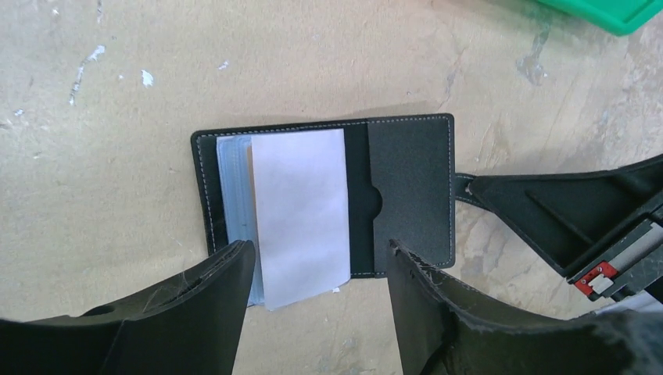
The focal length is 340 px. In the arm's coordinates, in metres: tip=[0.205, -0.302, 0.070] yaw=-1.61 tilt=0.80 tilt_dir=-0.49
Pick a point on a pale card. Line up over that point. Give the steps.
Pale card: pixel (301, 212)
Spot straight below the gripper: (293, 228)
Error right in the image ~ 0.005 m
Error up in the image ~ 0.008 m
Image right, in the arm's axes = (cos(yaw), sin(yaw)) = (cos(-1.61), sin(-1.61)) = (-0.039, -0.999)
Image up, in the arm's axes = (-sin(yaw), cos(yaw)) = (0.999, -0.039)
Move = error right * image right + error up * image up = 0.005 * (-0.039, -0.999) + 0.008 * (0.999, -0.039) = (0.008, -0.005) m
Goal = tip + move = (0.205, -0.302) + (0.008, -0.005) = (0.213, -0.307) m
Distance to move = sqrt(0.008**2 + (-0.005)**2) = 0.009 m
Already lined up (within 0.02 m)? 0.009 < 0.02, so yes
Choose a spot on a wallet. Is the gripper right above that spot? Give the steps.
Wallet: pixel (410, 196)
Spot straight below the gripper: (293, 228)
Error right in the image ~ 0.078 m
Error up in the image ~ 0.013 m
Image right, in the arm's axes = (cos(yaw), sin(yaw)) = (cos(-1.61), sin(-1.61)) = (-0.039, -0.999)
Image up, in the arm's axes = (-sin(yaw), cos(yaw)) = (0.999, -0.039)
Move = error right * image right + error up * image up = 0.078 * (-0.039, -0.999) + 0.013 * (0.999, -0.039) = (0.010, -0.078) m
Goal = tip + move = (0.205, -0.302) + (0.010, -0.078) = (0.215, -0.380) m
Distance to move = sqrt(0.010**2 + (-0.078)**2) = 0.079 m
Lined up (within 0.02 m)? 0.079 >= 0.02, so no
